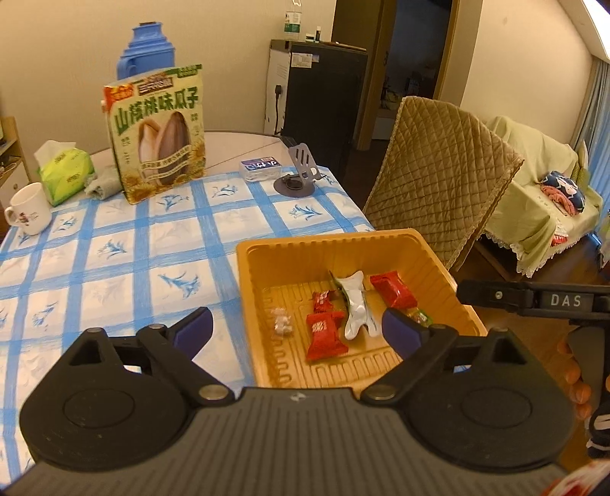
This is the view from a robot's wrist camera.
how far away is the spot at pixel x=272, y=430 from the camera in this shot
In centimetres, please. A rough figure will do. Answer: About 5 centimetres
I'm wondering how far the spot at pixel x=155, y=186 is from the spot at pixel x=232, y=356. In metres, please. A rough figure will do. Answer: About 0.39 metres
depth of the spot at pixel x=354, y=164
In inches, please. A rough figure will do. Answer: About 100 inches
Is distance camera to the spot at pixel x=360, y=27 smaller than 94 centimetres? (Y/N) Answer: N
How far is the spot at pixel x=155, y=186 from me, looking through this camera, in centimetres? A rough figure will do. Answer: About 52 centimetres
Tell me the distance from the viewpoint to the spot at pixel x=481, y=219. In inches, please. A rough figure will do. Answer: About 26 inches
